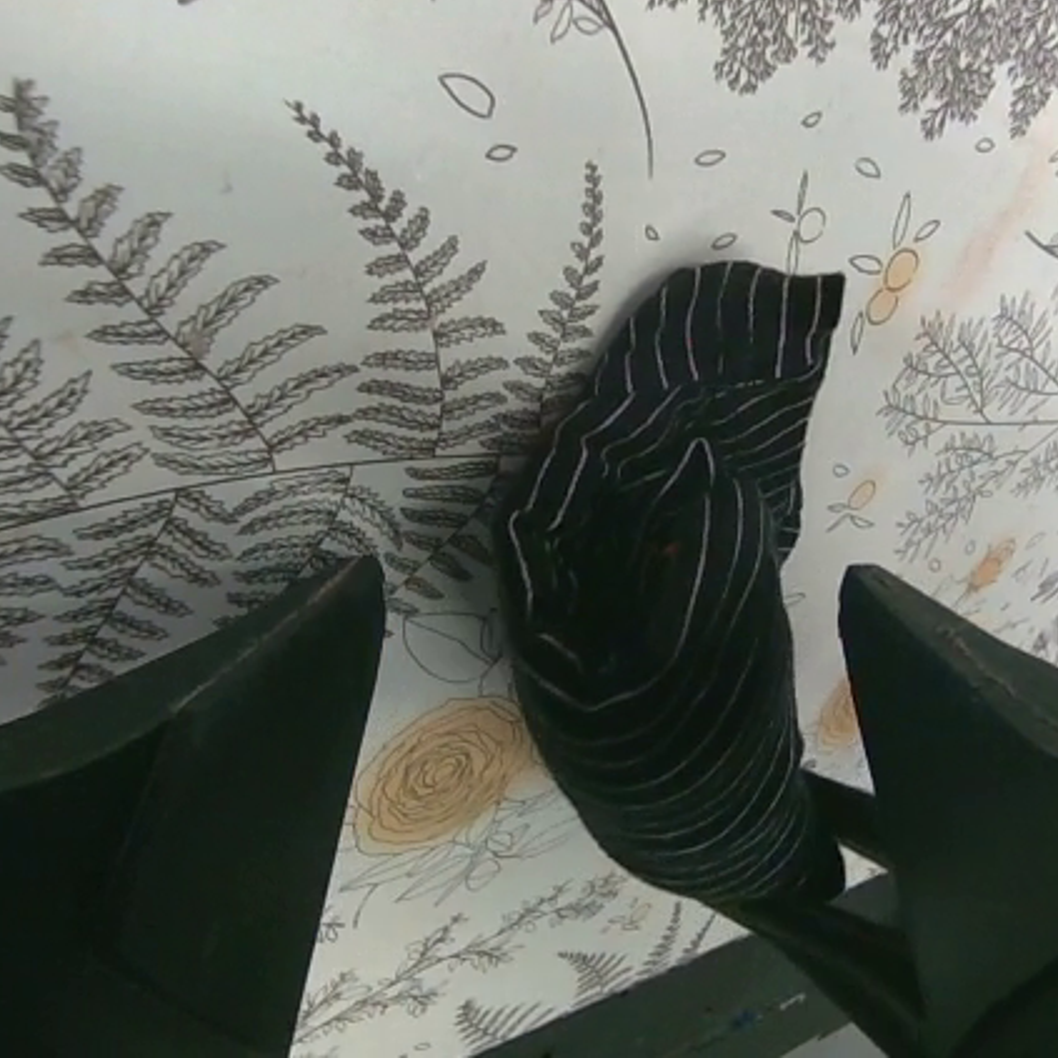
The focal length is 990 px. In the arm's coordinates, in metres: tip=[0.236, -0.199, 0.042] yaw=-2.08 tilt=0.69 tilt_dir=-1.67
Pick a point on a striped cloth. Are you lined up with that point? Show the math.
Striped cloth: pixel (651, 531)
Spot straight below the gripper: (609, 585)
Gap right in the picture ≈ 0.006 m
Gap up in the picture ≈ 0.009 m
Picture right, in the arm's axes = (cos(yaw), sin(yaw)) = (cos(-2.08), sin(-2.08)) = (-0.487, -0.873)
Picture up, in the arm's axes = (-sin(yaw), cos(yaw)) = (0.873, -0.487)
Move = gap right × picture right + gap up × picture up = 0.006 × (-0.487, -0.873) + 0.009 × (0.873, -0.487) = (0.005, -0.010) m
Goal = tip + move = (0.236, -0.199) + (0.005, -0.010) = (0.241, -0.209) m
Length of the move = √(0.005² + (-0.010)²) = 0.011 m
Lined up (within 0.02 m)? 0.011 < 0.02, so yes
